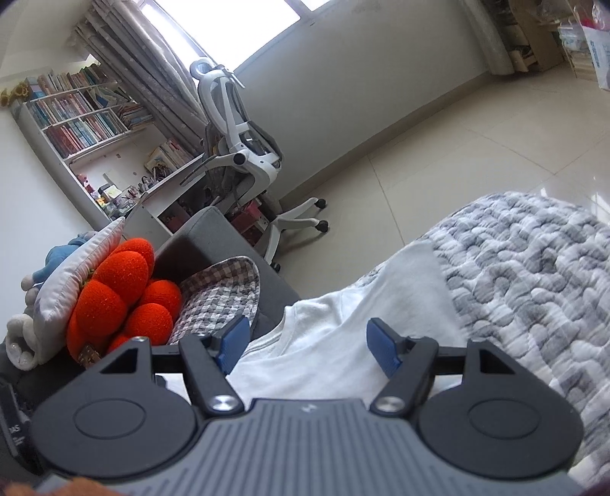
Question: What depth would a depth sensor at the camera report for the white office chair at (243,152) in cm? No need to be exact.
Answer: 116

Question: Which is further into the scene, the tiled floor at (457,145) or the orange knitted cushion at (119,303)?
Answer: tiled floor

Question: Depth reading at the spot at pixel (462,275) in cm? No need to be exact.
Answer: 19

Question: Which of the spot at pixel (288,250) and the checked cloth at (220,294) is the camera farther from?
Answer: spot at pixel (288,250)

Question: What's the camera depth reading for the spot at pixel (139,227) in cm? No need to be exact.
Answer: 115

